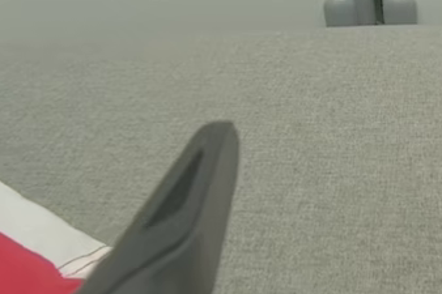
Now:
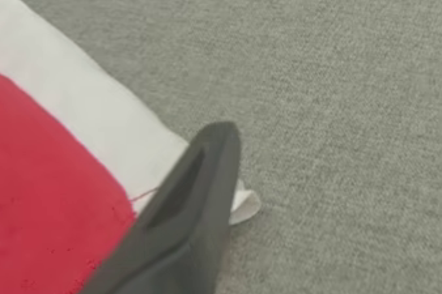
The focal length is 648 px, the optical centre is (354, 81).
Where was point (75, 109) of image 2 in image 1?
[11, 227]
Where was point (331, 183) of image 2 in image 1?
hidden
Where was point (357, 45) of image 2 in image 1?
hidden
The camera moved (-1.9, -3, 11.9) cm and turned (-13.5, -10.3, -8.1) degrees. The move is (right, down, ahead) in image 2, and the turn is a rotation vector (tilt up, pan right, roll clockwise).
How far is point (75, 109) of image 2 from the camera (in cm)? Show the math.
In image 1: (11, 227)
Lens distortion: small
With the camera's turn undone = (11, 227) rotated by (13.5, 10.3, 8.1) degrees = (148, 30)
Parallax in y = 30 - 109 = -79 px
Pixels from centre = 30 - 81 = -51 px
Depth = (focal length * move down - pixels from centre * move ahead) / parallax = (648 * (-3) - (-51) * 11.9) / (-79) = (-1944 - (-606.9)) / (-79) = -1337.1 / (-79) = 16.9 cm
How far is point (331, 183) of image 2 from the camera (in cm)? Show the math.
In image 1: hidden, so can't triangulate
Depth ~ 17.2 cm
